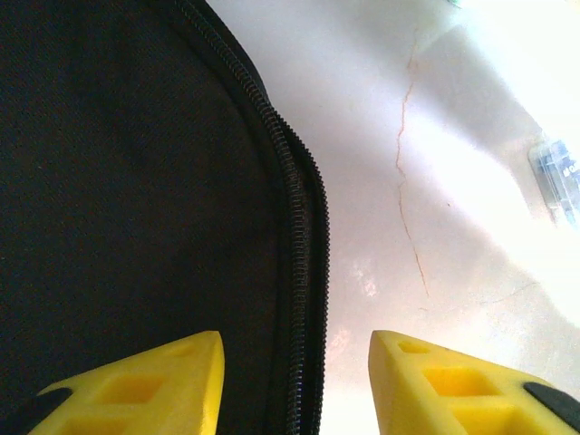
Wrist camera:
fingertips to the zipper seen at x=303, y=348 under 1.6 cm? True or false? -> false
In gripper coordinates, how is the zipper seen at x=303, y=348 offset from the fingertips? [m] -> The gripper should go 0.003 m right, 0.023 m down and 0.023 m forward.
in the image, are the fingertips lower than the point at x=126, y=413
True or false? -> False.
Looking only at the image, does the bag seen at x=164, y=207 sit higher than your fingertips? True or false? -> True.
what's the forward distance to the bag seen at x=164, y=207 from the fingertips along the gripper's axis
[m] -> 0.090 m in the pointing direction.
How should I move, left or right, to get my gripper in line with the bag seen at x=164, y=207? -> Easy: left.
